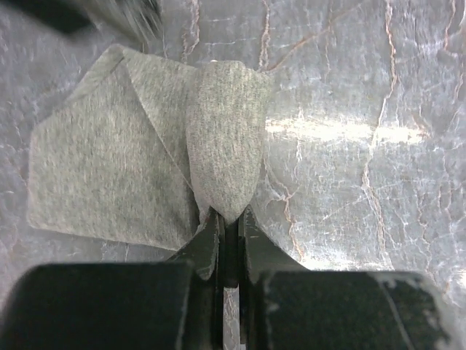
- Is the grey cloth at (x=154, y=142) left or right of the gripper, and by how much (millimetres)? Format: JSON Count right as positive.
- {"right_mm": -44}
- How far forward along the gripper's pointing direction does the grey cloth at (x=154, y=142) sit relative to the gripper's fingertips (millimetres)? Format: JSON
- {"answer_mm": 34}
